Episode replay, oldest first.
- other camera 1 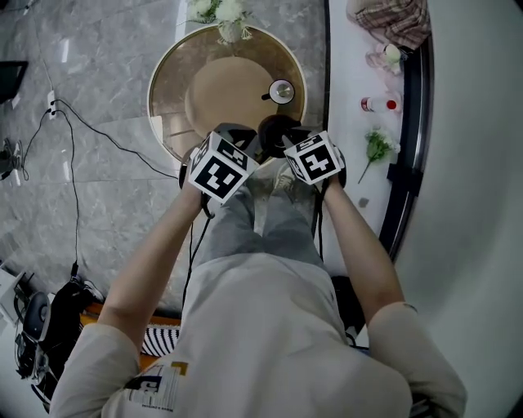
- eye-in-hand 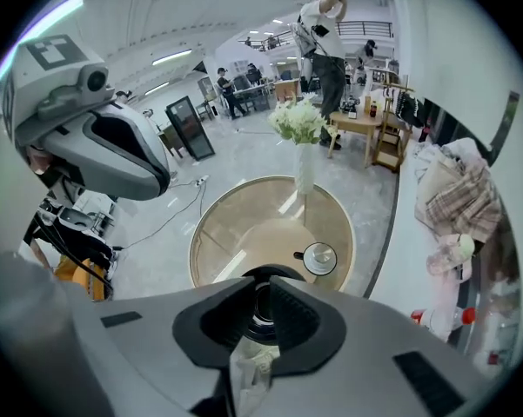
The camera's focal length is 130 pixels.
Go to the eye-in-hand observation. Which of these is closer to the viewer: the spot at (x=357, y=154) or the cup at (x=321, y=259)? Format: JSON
{"value": "cup at (x=321, y=259)"}
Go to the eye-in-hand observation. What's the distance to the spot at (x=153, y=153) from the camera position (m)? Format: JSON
{"value_m": 0.085}
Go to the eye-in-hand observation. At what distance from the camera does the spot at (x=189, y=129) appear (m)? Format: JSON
{"value_m": 1.757}
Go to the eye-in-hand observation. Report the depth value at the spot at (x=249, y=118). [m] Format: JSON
{"value_m": 3.295}
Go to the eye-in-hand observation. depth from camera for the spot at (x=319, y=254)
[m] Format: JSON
{"value_m": 0.291}
